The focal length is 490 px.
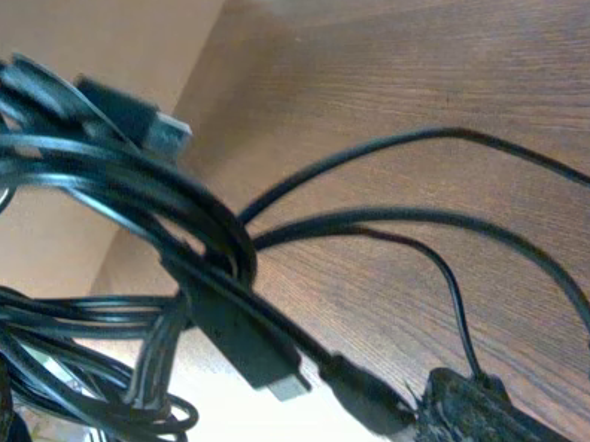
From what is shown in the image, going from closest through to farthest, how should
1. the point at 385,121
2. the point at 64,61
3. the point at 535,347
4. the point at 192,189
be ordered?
the point at 192,189 < the point at 535,347 < the point at 385,121 < the point at 64,61

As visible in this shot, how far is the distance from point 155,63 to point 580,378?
2.731ft

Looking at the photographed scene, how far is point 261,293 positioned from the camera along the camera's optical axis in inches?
19.35

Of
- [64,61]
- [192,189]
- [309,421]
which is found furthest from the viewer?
[64,61]

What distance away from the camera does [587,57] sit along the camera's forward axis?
0.325 meters

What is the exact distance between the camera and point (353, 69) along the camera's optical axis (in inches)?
20.28

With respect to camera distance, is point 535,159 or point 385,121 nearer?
point 535,159

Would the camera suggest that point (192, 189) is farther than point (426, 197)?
No

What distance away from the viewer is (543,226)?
0.306m

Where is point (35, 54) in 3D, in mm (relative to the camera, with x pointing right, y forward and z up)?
(-452, 779, 292)

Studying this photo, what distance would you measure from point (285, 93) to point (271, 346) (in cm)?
54.9

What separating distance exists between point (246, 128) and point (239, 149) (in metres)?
0.032

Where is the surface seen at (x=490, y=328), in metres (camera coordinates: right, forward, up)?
(0.113, 0.306, -0.063)

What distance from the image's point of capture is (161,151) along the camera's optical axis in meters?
0.080

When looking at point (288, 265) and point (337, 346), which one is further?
point (288, 265)

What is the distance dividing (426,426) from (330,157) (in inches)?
16.02

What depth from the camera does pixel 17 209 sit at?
822mm

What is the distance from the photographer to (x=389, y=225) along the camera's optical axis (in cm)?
39.6

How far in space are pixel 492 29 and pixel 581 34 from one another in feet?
0.234

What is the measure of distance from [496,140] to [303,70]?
0.306 metres

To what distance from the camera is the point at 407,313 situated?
13.89 inches

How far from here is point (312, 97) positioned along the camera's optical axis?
1.826 ft

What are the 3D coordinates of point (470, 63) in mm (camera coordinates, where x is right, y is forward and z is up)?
(134, 396, 123)
